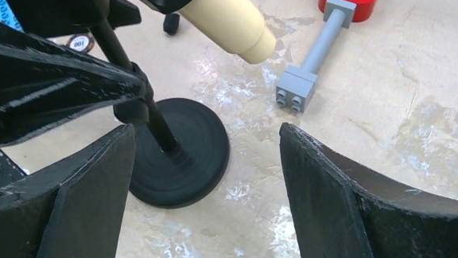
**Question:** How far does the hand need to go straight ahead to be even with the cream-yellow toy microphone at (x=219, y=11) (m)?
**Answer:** 0.071 metres

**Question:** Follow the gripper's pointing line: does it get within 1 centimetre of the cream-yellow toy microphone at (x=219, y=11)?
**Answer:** nope

